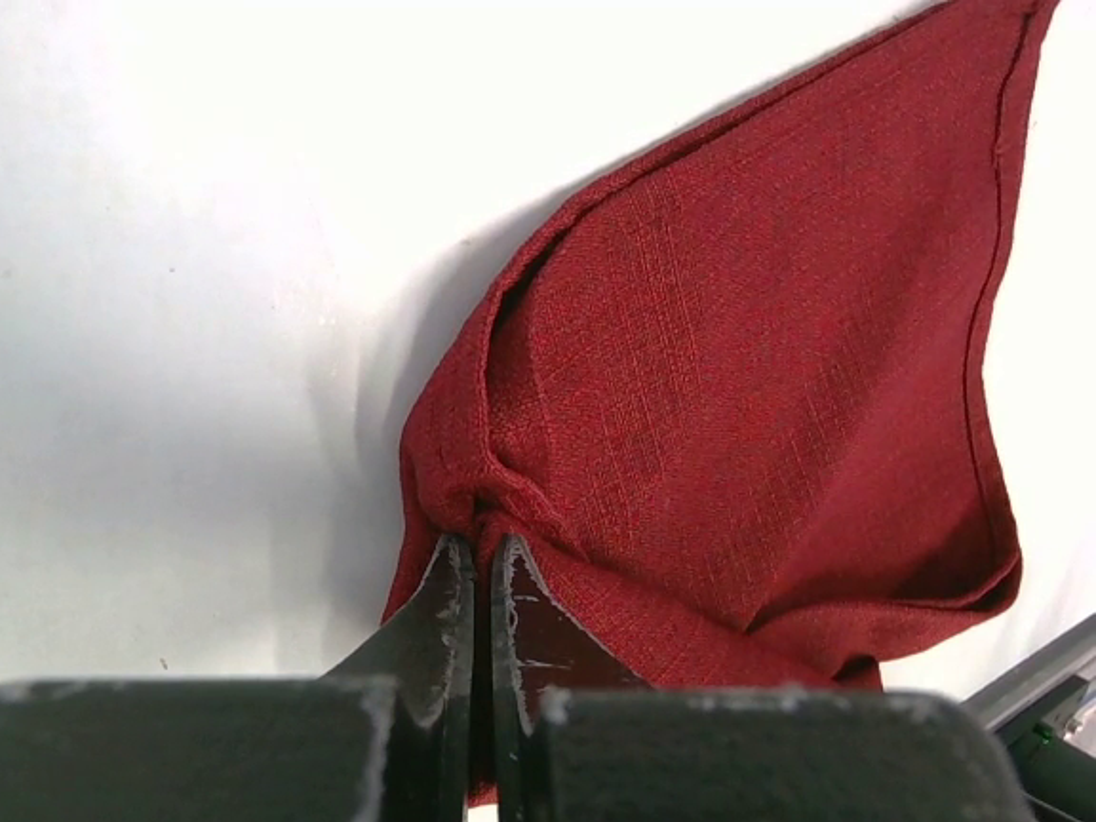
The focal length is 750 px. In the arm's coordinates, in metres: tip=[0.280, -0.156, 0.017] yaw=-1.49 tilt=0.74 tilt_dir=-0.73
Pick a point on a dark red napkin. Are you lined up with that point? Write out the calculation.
Dark red napkin: at (708, 391)
Spot straight below the gripper: (467, 535)
Error right in the picture ≈ 0.064 m
Error up in the picture ≈ 0.021 m
Picture right, in the arm's axes = (cos(yaw), sin(yaw)) = (cos(-1.49), sin(-1.49)) = (0.081, -0.997)
Picture up, in the arm's axes = (-sin(yaw), cos(yaw)) = (0.997, 0.081)
Move = error right × picture right + error up × picture up = 0.064 × (0.081, -0.997) + 0.021 × (0.997, 0.081) = (0.026, -0.062) m
Target = tip + move = (0.280, -0.156) + (0.026, -0.062) = (0.306, -0.218) m
Distance to move = √(0.026² + (-0.062)²) = 0.067 m
Lined up (within 0.02 m)? 0.067 ≥ 0.02, so no
